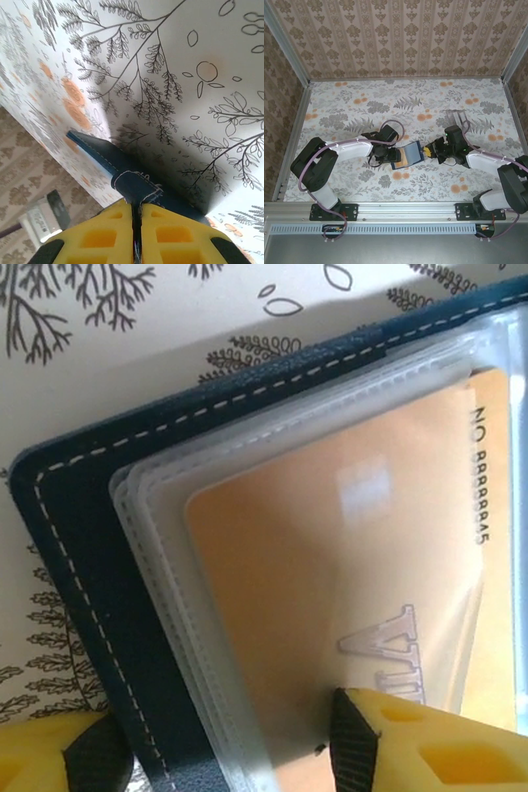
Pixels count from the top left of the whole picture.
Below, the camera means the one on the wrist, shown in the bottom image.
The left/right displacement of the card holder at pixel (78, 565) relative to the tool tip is 0.8 inches to the left.
